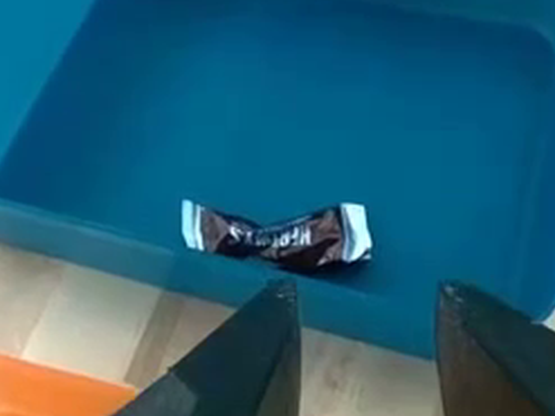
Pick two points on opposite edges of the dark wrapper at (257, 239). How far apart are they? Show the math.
Real size ~ 7.2 cm
Opposite edges: (184, 238), (371, 241)
Size in the image = sqrt((371 - 184)**2 + (241 - 238)**2) = 187 px
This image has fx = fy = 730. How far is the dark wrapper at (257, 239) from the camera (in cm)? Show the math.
Depth = focal length * real size / size in the image = 730 * 7.2 / 187 = 28.1 cm
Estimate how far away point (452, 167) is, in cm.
31.0
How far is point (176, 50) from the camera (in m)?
0.358
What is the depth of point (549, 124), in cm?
31.3
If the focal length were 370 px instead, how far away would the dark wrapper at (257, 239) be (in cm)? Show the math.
Depth = focal length * real size / size in the image = 370 * 7.2 / 187 = 14.2 cm
